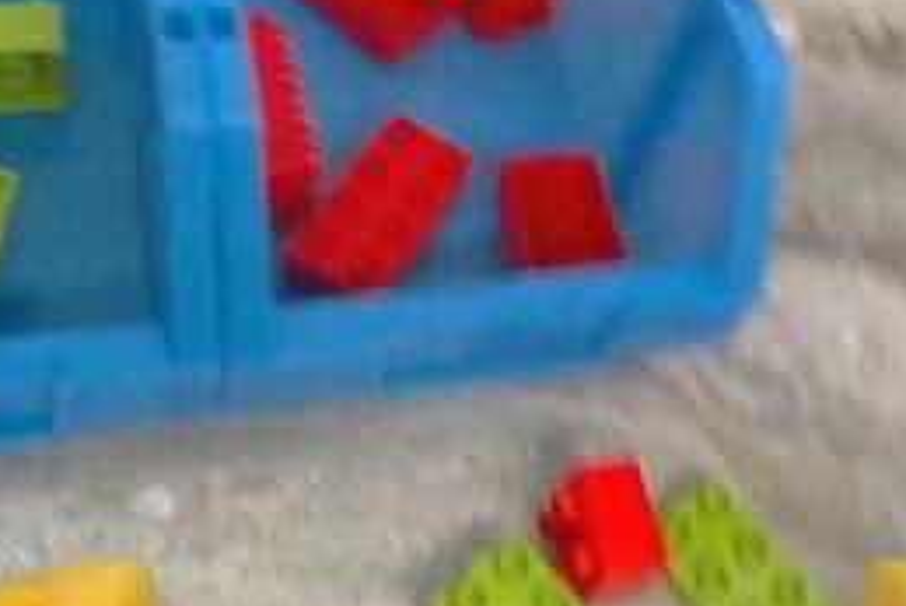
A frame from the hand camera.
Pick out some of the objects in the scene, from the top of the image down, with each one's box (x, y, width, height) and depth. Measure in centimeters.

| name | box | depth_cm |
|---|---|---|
| red toy brick | [248, 11, 74, 217] | 41.8 |
| red toy brick | [283, 116, 189, 175] | 42.5 |
| red toy brick | [497, 151, 129, 119] | 43.2 |
| red toy brick | [539, 455, 129, 144] | 36.7 |

